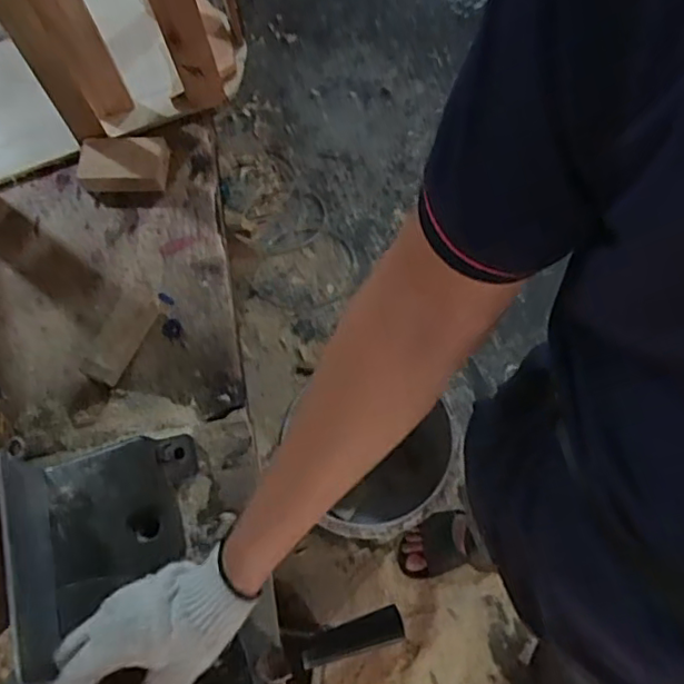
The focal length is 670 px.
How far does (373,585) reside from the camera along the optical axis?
4.171ft

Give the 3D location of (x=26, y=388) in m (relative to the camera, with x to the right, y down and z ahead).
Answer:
(-0.328, 0.048, 0.705)

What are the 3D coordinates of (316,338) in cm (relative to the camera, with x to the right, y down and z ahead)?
(-5.7, -0.8, 147.8)

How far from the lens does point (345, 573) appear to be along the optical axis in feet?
4.296

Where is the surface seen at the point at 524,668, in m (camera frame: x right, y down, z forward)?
(0.324, 0.579, 1.204)

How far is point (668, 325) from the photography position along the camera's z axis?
0.265 meters

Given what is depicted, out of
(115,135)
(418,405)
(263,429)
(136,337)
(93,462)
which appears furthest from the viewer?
(263,429)

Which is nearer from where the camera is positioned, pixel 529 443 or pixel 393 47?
pixel 529 443

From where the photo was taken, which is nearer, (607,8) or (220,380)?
(607,8)

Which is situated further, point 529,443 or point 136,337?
point 136,337

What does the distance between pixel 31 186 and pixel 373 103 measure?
105.6 centimetres

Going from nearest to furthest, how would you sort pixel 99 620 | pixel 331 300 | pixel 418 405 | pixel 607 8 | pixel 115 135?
pixel 607 8 → pixel 418 405 → pixel 99 620 → pixel 115 135 → pixel 331 300

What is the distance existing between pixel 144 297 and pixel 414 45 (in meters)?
1.242

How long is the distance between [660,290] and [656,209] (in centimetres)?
3.7

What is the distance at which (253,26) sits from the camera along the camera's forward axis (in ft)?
5.966

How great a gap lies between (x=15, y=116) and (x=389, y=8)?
118.1 cm

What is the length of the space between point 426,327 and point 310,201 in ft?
3.972

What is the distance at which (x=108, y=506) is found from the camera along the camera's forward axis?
1.967 ft

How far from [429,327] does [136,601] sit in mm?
302

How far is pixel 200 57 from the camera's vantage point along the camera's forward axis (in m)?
0.773

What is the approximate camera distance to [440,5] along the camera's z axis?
1.671 metres

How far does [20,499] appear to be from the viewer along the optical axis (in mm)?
576

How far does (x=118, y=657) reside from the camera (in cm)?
48.7
